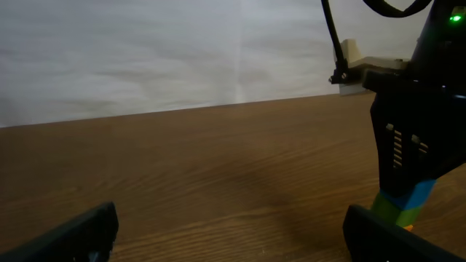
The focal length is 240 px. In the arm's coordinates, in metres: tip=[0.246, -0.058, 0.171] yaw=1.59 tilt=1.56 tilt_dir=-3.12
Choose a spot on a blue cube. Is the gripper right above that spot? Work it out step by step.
Blue cube: at (415, 194)
Where the gripper would land: below the image
Gap right in the image ~ 0.149 m
Gap up in the image ~ 0.085 m
Image right, in the arm's axes = (cos(yaw), sin(yaw)) = (cos(1.59), sin(1.59)) = (-0.019, 1.000)
Image up, in the arm's axes = (-sin(yaw), cos(yaw)) = (-1.000, -0.019)
Move = gap right * image right + gap up * image up = 0.149 * (-0.019, 1.000) + 0.085 * (-1.000, -0.019) = (-0.088, 0.147) m
New position = tip + move = (0.246, -0.058) + (-0.088, 0.147) = (0.158, 0.089) m
Length of the move = sqrt((-0.088)**2 + 0.147**2) = 0.171 m
Lined up (within 0.02 m)? 0.171 >= 0.02, so no
